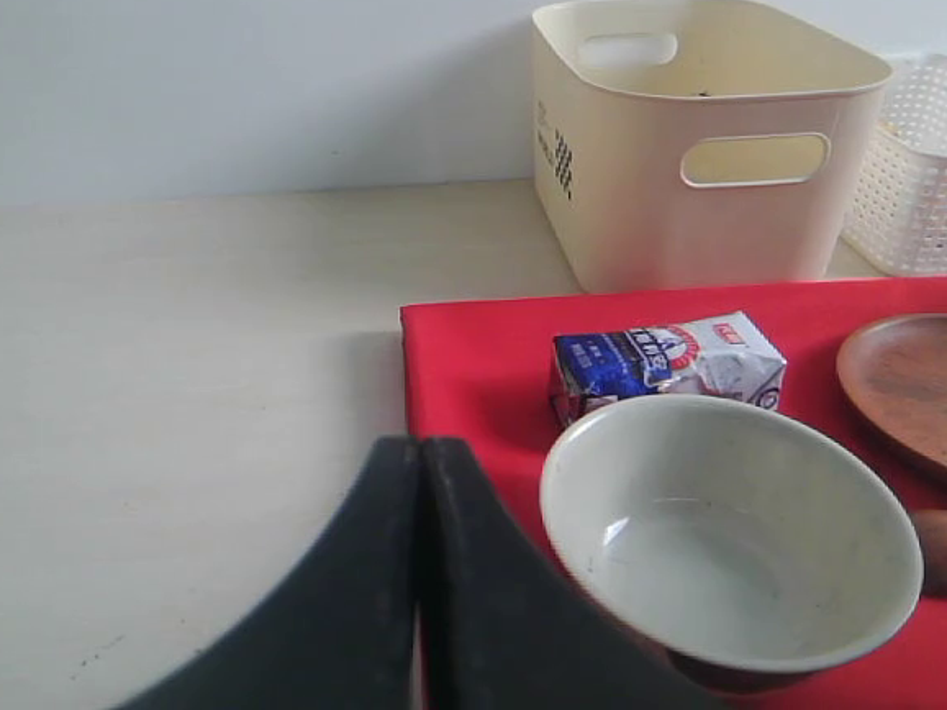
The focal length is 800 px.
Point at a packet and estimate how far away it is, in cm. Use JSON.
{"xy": [669, 363], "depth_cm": 35.2}
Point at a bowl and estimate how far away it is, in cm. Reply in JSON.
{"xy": [726, 532], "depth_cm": 32.6}
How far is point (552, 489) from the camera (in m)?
0.291
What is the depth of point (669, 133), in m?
0.424
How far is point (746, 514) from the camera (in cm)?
32.4
